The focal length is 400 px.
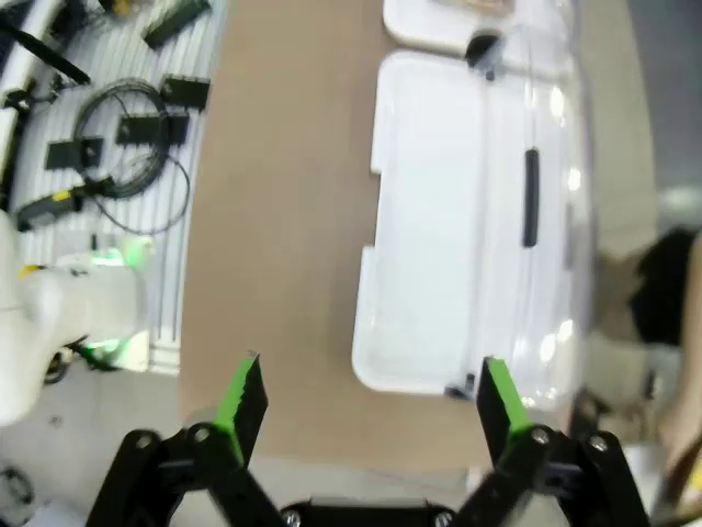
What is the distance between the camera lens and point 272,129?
1.705ft

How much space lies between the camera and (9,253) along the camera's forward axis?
31.3cm

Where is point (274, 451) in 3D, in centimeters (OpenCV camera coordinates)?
(-11.1, 25.3, 51.7)

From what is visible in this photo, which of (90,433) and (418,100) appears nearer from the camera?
(418,100)

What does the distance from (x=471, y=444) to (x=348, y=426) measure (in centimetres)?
18.4

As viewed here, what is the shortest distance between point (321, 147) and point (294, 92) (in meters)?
0.093

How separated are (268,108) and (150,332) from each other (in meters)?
0.440

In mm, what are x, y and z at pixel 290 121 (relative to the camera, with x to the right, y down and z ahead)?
(-87, -210, 521)

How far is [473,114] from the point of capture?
1.721 feet

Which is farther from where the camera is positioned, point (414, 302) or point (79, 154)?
point (79, 154)

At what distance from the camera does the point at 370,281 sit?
50.6 centimetres

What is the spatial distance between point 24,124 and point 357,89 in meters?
0.742

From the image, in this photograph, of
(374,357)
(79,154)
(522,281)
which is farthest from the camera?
(79,154)

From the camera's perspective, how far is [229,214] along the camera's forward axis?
518mm

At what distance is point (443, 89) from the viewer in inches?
20.46

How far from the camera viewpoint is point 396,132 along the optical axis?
1.704 ft

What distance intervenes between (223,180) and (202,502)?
1.499 metres

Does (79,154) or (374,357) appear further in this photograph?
(79,154)

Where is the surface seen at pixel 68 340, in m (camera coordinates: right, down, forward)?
(-0.386, 0.092, 0.437)

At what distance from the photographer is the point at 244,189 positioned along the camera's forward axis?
51.9 cm

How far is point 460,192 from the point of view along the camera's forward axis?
1.725ft

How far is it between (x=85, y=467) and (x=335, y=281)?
67.52 inches

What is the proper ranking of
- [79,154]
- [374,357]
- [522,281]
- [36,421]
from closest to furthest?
[522,281] → [374,357] → [79,154] → [36,421]
